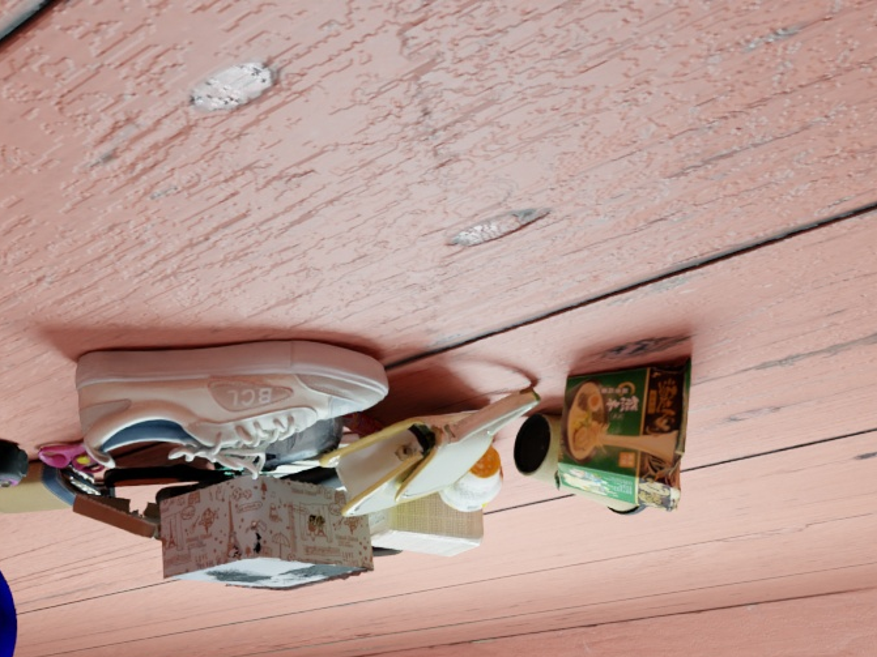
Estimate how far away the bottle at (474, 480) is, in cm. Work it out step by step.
Edge pixels: (445, 503), (499, 454)
Actual size across the line of sight ≈ 7.5 cm
Size in pixels = sqrt((499 - 445)^2 + (503 - 454)^2) = 73 px
Focal length ≈ 1200 px
Distance = focal length * actual size / size in pixels = 1200 * 7.5 / 73 = 123.3 cm
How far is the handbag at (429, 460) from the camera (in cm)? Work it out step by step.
Edge pixels: (321, 464), (536, 393)
Actual size across the line of sight ≈ 19.7 cm
Size in pixels = sqrt((536 - 321)^2 + (464 - 393)^2) = 226 px
Distance = focal length * actual size / size in pixels = 1200 * 19.7 / 226 = 104.6 cm
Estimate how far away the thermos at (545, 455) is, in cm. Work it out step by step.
Edge pixels: (531, 414), (623, 515)
Actual size across the line of sight ≈ 13.1 cm
Size in pixels = sqrt((623 - 531)^2 + (515 - 414)^2) = 137 px
Distance = focal length * actual size / size in pixels = 1200 * 13.1 / 137 = 114.7 cm
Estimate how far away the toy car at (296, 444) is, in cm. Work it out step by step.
Edge pixels: (260, 468), (342, 429)
Actual size across the line of sight ≈ 8.0 cm
Size in pixels = sqrt((342 - 260)^2 + (468 - 429)^2) = 91 px
Distance = focal length * actual size / size in pixels = 1200 * 8.0 / 91 = 105.5 cm
